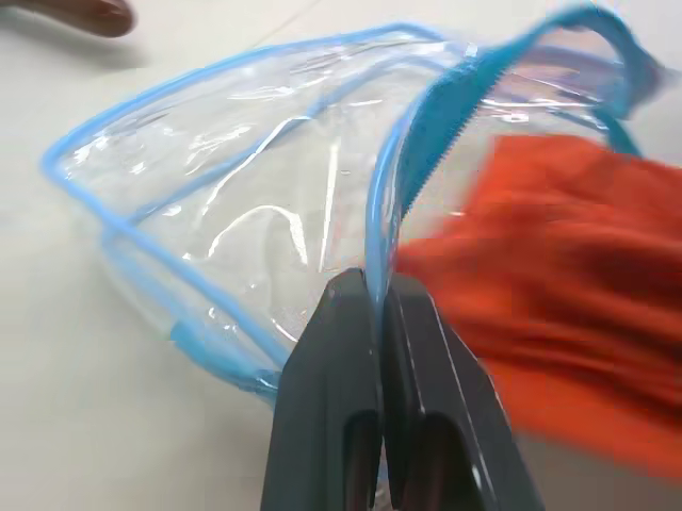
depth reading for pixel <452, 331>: 7cm
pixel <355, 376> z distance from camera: 6cm
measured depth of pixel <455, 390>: 6cm
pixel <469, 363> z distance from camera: 7cm
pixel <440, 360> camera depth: 7cm
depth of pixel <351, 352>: 6cm
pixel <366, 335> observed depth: 7cm
